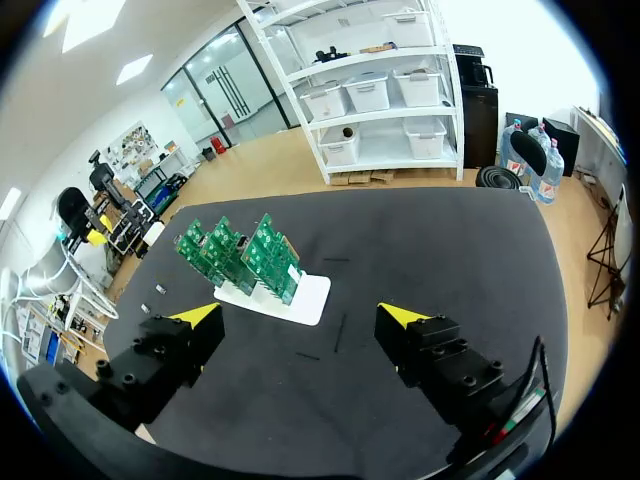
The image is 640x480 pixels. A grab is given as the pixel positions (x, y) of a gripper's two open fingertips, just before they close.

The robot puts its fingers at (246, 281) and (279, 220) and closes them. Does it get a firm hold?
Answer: Yes

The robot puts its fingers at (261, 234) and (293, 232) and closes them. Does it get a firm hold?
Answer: Yes

